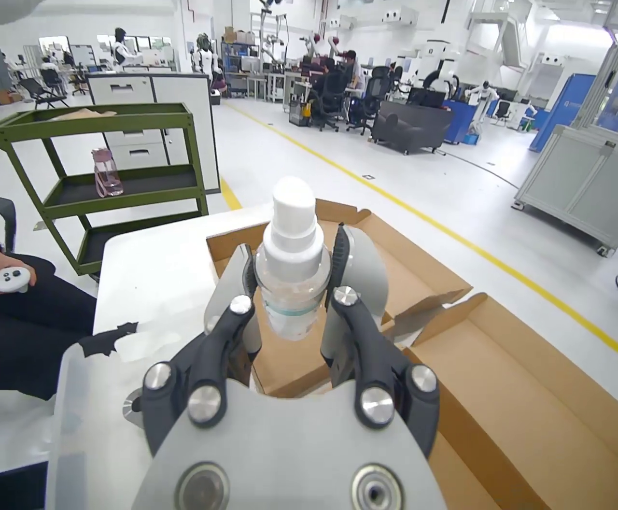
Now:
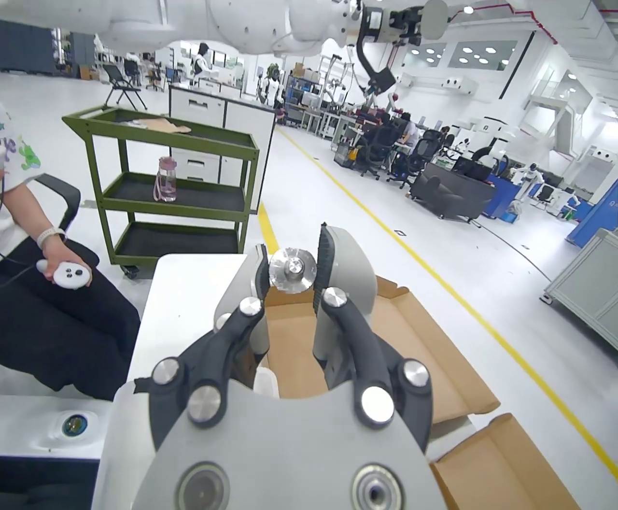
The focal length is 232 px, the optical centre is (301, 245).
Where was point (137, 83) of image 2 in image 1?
[62, 92]
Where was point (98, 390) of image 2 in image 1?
hidden
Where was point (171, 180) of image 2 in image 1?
[112, 172]
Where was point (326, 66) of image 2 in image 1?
[257, 24]
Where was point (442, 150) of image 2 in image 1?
[394, 85]
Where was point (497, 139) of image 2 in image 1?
[444, 60]
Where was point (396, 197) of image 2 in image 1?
[359, 144]
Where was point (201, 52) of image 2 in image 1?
[118, 39]
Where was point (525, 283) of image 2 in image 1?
[496, 196]
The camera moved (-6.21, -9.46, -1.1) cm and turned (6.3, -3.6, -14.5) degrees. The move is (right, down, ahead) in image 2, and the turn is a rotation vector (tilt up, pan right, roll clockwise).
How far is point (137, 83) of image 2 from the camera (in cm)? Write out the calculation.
In image 1: (62, 92)
Lens distortion: too large to triangulate
Depth ≈ 430.7 cm
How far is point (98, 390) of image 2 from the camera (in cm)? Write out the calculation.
In image 1: hidden, so can't triangulate
Depth ≈ 54.1 cm
